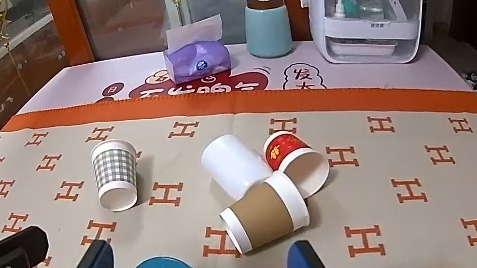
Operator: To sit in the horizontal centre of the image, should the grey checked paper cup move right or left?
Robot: Right.
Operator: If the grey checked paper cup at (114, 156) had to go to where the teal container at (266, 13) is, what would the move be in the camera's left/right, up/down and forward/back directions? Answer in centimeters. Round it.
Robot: Right: 27 centimeters, up: 32 centimeters and forward: 21 centimeters.
